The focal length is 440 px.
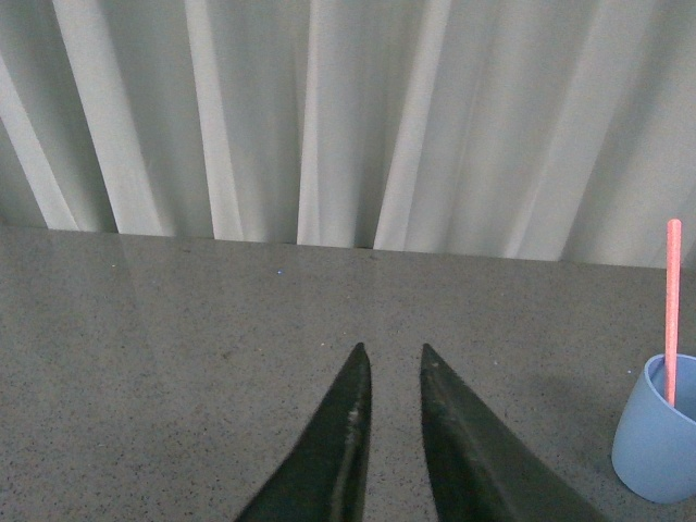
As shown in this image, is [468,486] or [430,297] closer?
[468,486]

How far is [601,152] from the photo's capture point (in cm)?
57.1

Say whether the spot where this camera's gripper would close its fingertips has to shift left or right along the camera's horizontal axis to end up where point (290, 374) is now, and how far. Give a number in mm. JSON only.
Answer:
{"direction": "left", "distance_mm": 67}

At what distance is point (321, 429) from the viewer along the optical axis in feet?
0.229

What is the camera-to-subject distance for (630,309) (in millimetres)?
558

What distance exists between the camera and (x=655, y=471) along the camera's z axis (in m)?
0.327

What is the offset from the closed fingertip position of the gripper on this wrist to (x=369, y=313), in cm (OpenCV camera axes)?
(1.8, 3.6, 43.7)

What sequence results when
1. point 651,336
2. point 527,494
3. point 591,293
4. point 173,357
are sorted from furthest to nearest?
point 591,293 > point 651,336 > point 173,357 > point 527,494

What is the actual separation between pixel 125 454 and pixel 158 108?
0.443 metres

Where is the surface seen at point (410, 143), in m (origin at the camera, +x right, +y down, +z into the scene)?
(0.080, -0.159, 0.554)

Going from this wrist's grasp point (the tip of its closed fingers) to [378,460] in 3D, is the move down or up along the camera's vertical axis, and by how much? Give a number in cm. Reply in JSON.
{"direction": "down", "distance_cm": 14.2}

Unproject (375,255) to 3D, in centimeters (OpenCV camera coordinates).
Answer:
(4.3, -1.9, 66.1)

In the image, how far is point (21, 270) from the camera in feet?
1.984

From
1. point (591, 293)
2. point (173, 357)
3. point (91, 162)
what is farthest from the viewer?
point (91, 162)

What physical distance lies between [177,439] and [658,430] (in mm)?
383

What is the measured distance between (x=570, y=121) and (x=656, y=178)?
0.515 feet

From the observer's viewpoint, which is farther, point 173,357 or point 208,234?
point 208,234

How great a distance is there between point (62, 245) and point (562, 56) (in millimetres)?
744

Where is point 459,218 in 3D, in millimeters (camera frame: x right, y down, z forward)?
(167, -74, 648)

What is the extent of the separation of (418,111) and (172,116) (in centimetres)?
33.6

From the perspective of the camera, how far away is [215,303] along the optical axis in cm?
54.7

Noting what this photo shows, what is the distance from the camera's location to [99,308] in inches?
21.10

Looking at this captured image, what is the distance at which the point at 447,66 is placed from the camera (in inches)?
20.03

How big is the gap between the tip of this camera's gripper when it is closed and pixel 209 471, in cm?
31.8

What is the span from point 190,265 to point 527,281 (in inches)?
18.94

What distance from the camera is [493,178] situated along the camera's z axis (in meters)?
0.607

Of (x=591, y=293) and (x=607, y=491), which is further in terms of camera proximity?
(x=591, y=293)
